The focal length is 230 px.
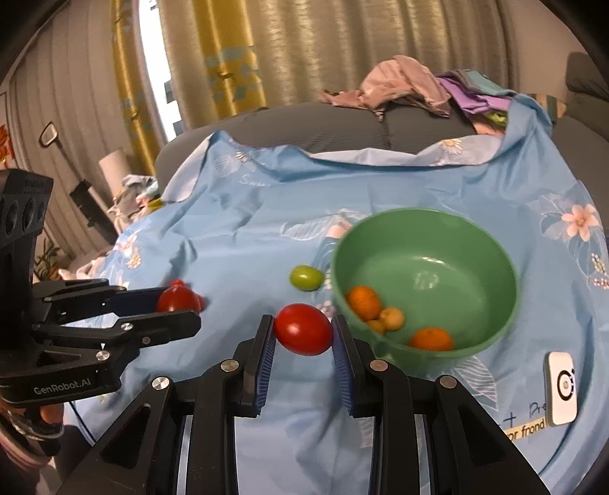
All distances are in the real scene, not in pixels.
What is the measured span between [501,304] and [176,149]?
884 mm

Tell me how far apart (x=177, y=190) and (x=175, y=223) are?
8.22 inches

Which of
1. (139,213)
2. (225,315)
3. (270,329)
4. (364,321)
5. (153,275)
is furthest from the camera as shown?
(139,213)

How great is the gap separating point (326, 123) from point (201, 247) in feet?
1.485

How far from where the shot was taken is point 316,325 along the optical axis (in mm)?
107

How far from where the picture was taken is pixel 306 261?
35.0cm

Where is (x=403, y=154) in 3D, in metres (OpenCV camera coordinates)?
(0.247, -0.264, 0.496)

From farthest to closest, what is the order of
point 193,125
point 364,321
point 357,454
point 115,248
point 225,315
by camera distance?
point 193,125 > point 115,248 > point 225,315 > point 364,321 > point 357,454

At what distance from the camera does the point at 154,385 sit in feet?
0.200

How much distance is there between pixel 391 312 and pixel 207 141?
0.647m

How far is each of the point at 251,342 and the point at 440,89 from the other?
2.196ft

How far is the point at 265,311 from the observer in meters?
0.296

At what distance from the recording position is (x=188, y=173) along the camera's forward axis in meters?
0.631

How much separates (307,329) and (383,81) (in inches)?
26.36

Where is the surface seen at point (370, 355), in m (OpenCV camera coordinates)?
(0.027, 0.038, 0.086)

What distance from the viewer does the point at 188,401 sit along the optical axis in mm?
62

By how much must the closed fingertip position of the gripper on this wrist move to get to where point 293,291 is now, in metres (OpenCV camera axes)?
(-0.014, 0.004, 0.185)

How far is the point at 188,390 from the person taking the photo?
6.6 centimetres

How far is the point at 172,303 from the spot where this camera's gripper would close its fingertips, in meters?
0.084

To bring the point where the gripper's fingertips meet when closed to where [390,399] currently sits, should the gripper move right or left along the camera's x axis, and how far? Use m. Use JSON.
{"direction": "right", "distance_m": 0.025}

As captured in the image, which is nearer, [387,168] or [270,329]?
[270,329]

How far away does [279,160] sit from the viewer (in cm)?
56.4

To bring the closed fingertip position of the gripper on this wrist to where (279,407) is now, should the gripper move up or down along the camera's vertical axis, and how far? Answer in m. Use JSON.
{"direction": "down", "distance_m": 0.090}

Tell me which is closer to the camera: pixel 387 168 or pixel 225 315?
pixel 225 315

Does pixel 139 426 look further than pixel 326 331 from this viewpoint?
No

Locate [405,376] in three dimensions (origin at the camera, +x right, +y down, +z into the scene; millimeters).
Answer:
(35, 40, 69)

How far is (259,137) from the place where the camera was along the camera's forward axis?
57.2 cm
